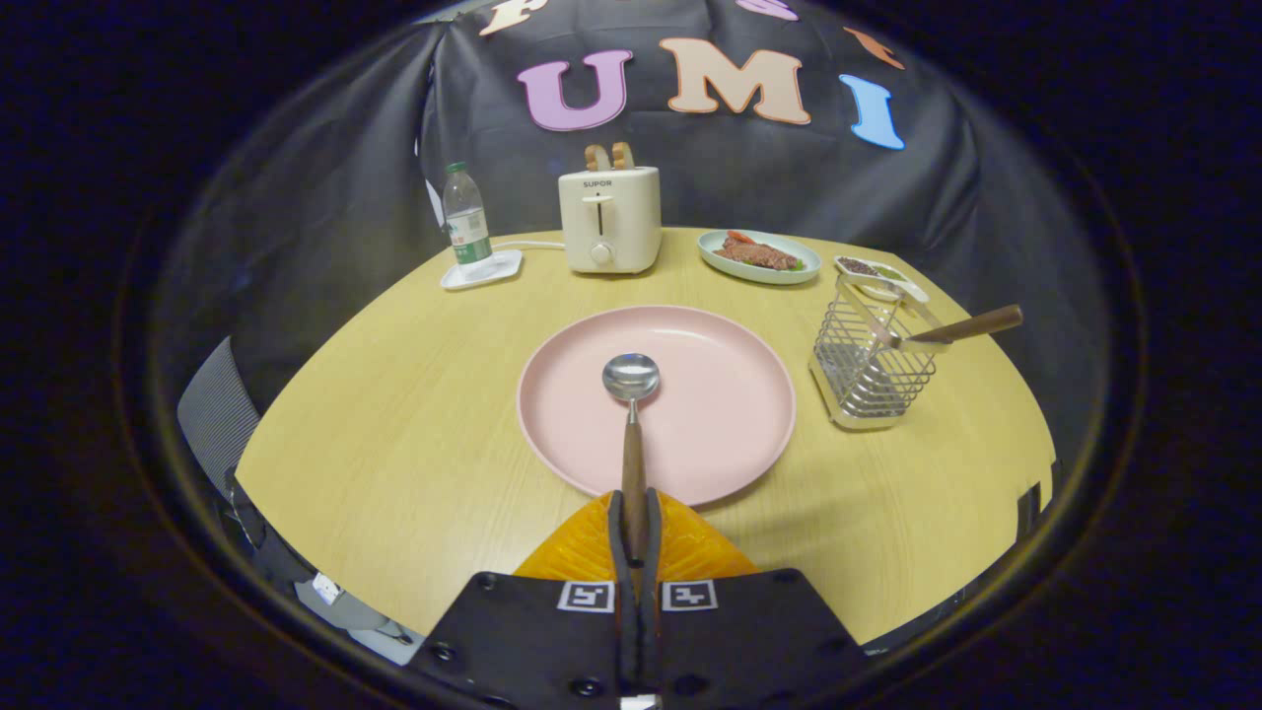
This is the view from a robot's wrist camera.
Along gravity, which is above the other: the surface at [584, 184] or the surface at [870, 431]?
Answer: The surface at [584, 184].
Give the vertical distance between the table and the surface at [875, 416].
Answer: 21 mm.
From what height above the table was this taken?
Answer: 205 mm.
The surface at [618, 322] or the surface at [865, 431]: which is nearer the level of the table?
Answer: The surface at [865, 431].
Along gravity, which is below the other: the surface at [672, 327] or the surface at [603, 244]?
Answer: The surface at [672, 327].
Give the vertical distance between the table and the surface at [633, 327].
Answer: 16 mm.
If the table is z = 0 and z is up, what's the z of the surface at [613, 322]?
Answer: 23 mm.
